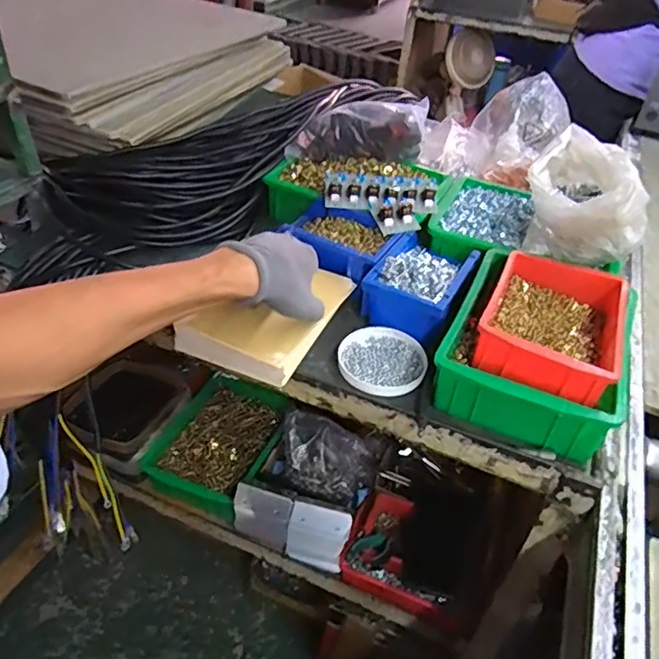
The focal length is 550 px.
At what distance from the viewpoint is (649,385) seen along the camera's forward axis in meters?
0.660

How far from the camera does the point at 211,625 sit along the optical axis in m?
1.117

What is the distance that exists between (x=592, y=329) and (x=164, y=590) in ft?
3.257

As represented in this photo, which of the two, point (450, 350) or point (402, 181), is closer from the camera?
point (450, 350)

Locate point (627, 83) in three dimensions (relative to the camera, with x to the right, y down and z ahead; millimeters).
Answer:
(694, -574, 1291)

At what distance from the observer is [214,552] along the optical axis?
1209mm

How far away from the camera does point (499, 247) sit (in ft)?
2.286

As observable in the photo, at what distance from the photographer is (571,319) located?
2.111ft

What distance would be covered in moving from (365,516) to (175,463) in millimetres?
340

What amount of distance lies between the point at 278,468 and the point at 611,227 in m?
0.642

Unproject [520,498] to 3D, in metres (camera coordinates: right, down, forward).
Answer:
(0.259, 0.229, 0.750)

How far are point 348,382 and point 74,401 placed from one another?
0.539m

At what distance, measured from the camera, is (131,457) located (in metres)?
0.899

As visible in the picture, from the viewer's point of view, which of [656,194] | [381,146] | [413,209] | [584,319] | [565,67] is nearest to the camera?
[584,319]

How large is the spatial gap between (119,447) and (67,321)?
0.522m

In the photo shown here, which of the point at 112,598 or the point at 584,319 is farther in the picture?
the point at 112,598

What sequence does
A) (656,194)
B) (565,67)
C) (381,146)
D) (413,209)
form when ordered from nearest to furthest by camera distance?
(413,209) → (381,146) → (656,194) → (565,67)

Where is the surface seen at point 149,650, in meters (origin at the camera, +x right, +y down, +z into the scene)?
(-0.349, 0.624, 1.075)

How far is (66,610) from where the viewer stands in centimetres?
110.5

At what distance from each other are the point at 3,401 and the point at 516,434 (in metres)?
0.455

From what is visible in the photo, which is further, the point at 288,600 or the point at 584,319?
the point at 288,600

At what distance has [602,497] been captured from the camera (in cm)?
52.9

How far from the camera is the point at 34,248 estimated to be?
74.5 centimetres
